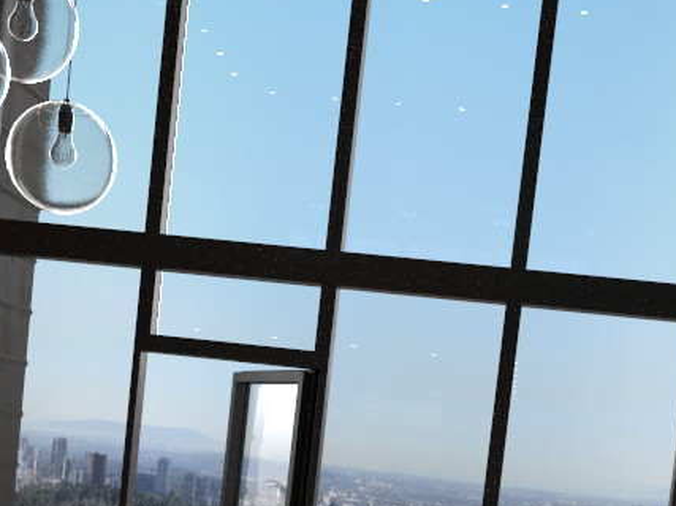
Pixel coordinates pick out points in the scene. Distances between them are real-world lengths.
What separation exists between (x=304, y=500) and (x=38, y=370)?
1.44 m

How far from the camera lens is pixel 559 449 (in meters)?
6.42

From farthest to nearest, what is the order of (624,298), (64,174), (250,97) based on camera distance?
1. (250,97)
2. (624,298)
3. (64,174)

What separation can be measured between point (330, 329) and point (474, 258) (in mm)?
746

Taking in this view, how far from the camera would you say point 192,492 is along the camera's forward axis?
24.2 meters

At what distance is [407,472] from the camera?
6.48 meters

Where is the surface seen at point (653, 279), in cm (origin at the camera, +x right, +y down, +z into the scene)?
(144, 12, 649)

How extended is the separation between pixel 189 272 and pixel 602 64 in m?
2.12

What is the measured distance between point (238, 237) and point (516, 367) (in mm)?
1450

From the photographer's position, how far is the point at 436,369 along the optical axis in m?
6.55

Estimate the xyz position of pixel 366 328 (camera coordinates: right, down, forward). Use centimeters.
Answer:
(13, 35, 662)

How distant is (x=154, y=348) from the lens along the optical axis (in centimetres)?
662

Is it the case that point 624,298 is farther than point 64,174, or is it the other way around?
point 624,298

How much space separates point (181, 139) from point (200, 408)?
58.7ft

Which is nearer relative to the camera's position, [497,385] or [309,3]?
[497,385]

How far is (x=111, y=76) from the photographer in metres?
6.96

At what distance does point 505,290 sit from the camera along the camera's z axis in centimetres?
646

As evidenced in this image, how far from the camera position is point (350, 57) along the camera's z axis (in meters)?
6.72

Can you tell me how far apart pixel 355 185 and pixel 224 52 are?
0.88 m

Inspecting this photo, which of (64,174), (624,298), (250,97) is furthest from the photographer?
(250,97)

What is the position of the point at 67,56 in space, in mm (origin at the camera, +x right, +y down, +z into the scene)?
(-537, -376, 2944)

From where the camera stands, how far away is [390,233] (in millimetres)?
6679

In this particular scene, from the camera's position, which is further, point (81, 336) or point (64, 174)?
point (81, 336)
